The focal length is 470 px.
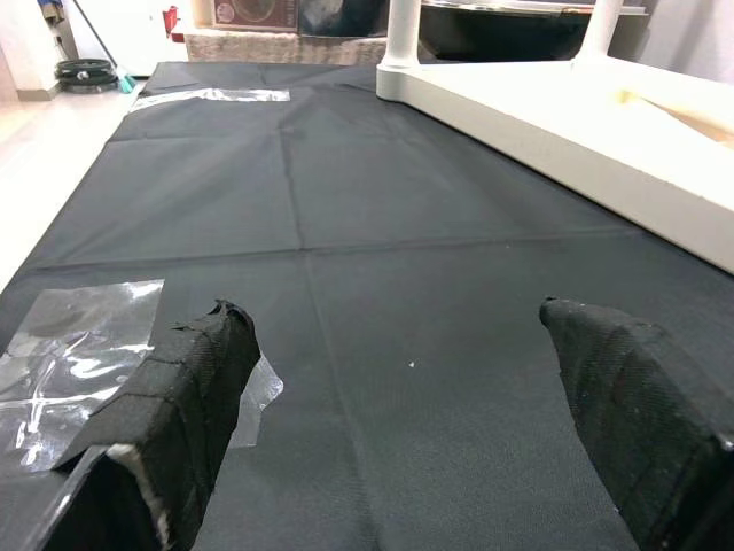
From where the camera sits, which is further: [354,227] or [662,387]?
[354,227]

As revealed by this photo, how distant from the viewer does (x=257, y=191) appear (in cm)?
33.2

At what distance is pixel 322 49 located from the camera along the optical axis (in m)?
1.05

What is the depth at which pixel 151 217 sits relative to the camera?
0.29 metres

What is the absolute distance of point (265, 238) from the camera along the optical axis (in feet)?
0.92

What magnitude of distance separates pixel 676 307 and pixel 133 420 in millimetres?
274

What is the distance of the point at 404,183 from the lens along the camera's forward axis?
36.3 cm

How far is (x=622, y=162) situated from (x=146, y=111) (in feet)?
1.42

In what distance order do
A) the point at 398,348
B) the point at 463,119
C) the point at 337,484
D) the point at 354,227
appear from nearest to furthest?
1. the point at 337,484
2. the point at 398,348
3. the point at 354,227
4. the point at 463,119

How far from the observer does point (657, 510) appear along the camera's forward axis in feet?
0.22

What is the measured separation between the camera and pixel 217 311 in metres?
0.09

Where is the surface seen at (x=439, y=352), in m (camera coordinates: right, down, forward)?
(0.031, 0.034, 0.210)

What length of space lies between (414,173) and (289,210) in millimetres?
120

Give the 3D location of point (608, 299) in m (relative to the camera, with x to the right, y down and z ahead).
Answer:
(0.128, 0.011, 0.253)

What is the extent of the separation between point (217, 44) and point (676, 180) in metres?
0.98

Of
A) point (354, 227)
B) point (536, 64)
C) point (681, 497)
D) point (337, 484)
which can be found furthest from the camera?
point (536, 64)

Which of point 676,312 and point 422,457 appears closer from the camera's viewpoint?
point 422,457

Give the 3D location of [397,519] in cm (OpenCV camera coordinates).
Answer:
(0.8, 7.5, 14.6)

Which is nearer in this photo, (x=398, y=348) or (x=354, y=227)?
(x=398, y=348)

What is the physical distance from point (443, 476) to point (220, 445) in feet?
0.33

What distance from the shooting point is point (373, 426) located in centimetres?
17.5

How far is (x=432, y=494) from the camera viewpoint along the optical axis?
154 millimetres

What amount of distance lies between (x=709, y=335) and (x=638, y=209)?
12.6 centimetres
